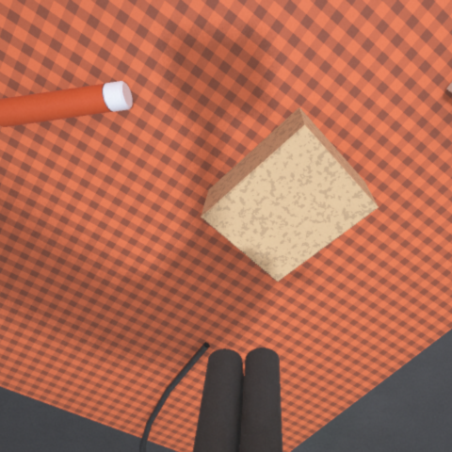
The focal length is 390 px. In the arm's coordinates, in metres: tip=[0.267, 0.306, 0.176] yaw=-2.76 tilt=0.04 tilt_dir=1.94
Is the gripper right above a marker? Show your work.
Marker: at (56, 104)
Spot straight below the gripper: (252, 231)
Gap right in the picture ≈ -0.090 m
Gap up in the picture ≈ 0.061 m
Picture right, in the arm's axes = (cos(yaw), sin(yaw)) = (cos(-2.76), sin(-2.76)) = (-0.928, -0.372)
Picture up, in the arm's axes = (-sin(yaw), cos(yaw)) = (0.372, -0.928)
Move = gap right × picture right + gap up × picture up = -0.090 × (-0.928, -0.372) + 0.061 × (0.372, -0.928) = (0.106, -0.023) m
Target = tip + move = (0.267, 0.306) + (0.106, -0.023) = (0.373, 0.283) m
Distance to move = √(0.106² + (-0.023)²) = 0.108 m
Lined up (within 0.02 m)? 0.108 ≥ 0.02, so no
